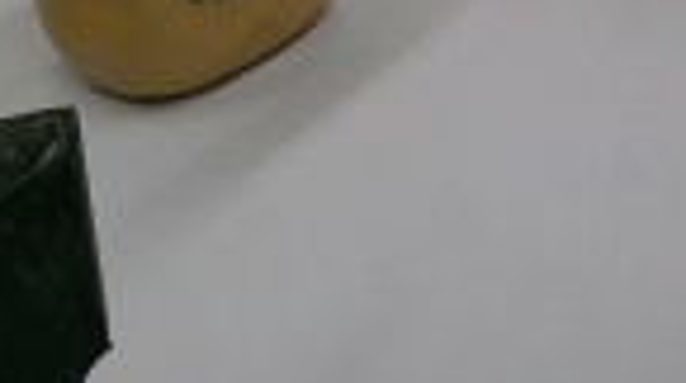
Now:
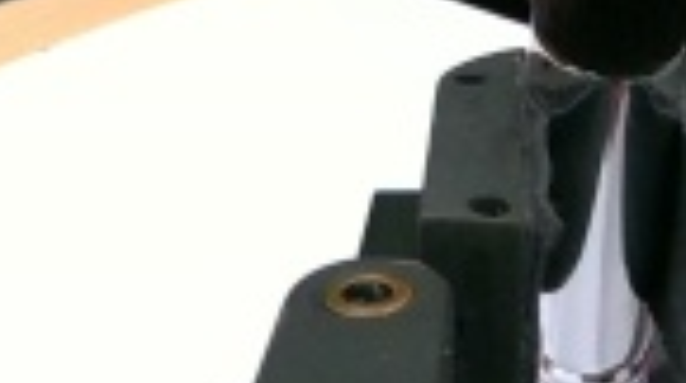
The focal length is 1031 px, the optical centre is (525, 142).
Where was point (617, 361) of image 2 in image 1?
out of view
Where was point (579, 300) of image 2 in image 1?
out of view
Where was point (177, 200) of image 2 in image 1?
out of view
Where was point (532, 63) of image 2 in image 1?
out of view
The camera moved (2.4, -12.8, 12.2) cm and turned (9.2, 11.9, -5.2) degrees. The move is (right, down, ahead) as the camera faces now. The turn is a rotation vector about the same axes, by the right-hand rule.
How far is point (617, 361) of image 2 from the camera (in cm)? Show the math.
Match in image 1: out of view, so can't triangulate
Depth by eye ≈ 11.3 cm
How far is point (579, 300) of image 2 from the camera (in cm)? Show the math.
Match in image 1: out of view, so can't triangulate
Depth by eye ≈ 10.6 cm
